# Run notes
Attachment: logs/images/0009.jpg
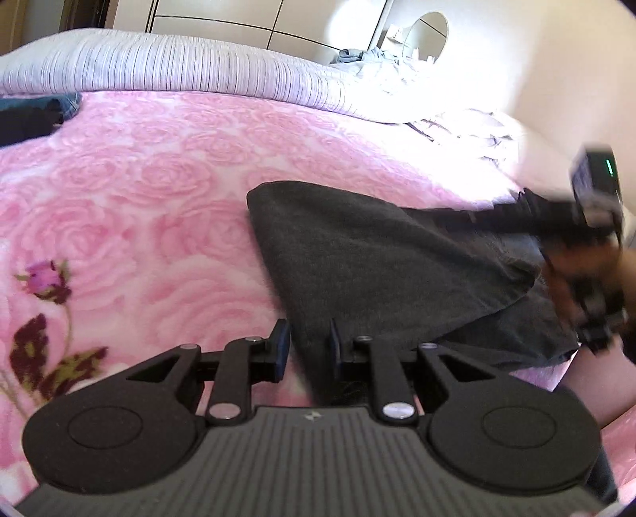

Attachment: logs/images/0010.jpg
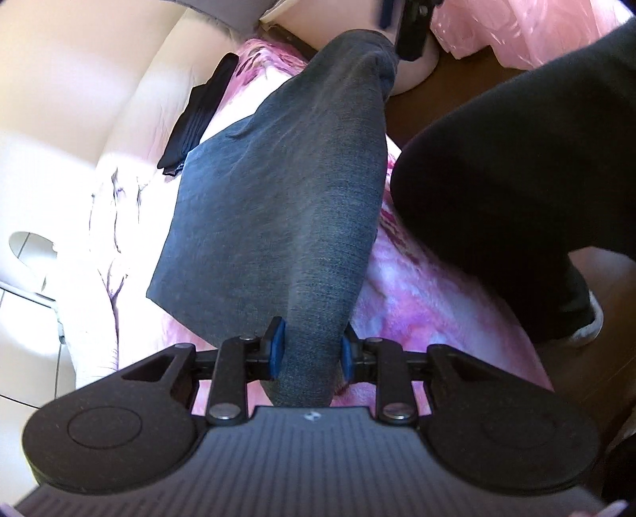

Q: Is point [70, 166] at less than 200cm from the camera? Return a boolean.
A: True
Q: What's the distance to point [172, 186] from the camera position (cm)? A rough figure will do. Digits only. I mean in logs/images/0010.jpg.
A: 67
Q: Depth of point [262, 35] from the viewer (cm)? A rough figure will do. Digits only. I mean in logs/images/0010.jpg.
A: 71
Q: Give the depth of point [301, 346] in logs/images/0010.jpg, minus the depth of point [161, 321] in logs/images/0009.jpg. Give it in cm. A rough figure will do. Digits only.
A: -3
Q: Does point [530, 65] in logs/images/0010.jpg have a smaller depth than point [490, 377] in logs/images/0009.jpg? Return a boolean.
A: False
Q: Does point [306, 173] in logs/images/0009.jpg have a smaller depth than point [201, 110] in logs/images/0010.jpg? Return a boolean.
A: True
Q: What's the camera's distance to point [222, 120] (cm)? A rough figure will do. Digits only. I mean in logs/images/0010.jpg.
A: 54
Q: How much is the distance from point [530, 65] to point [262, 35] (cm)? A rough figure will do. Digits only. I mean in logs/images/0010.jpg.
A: 75
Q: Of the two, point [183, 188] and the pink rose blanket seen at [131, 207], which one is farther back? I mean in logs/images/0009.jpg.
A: point [183, 188]
